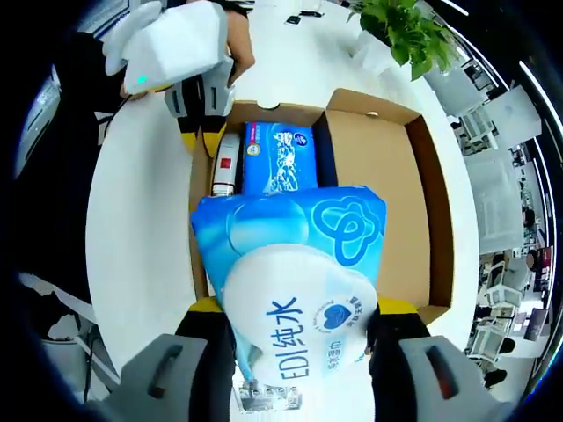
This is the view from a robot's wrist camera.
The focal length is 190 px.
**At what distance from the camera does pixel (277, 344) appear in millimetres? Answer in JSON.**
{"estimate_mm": 67}

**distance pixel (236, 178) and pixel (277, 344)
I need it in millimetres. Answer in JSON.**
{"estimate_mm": 215}

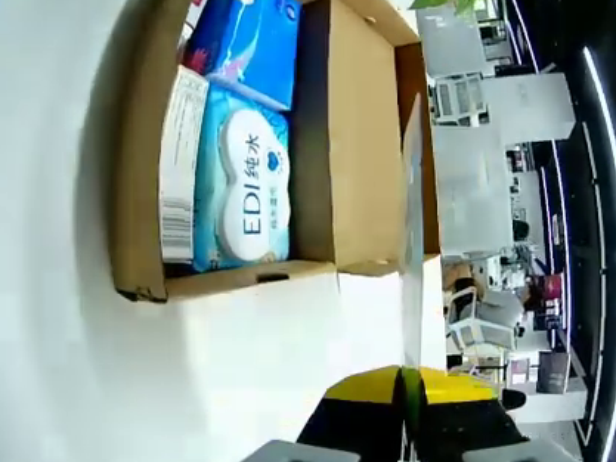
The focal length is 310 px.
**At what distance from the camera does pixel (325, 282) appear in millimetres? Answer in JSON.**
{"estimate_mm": 402}

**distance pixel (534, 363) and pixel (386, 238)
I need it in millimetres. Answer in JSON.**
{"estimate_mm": 3106}

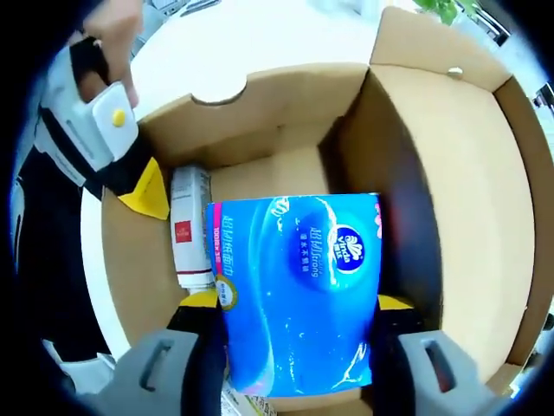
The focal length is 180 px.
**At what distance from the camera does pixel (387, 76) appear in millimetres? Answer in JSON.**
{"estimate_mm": 64}

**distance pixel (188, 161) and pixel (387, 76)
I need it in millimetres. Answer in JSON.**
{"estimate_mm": 142}

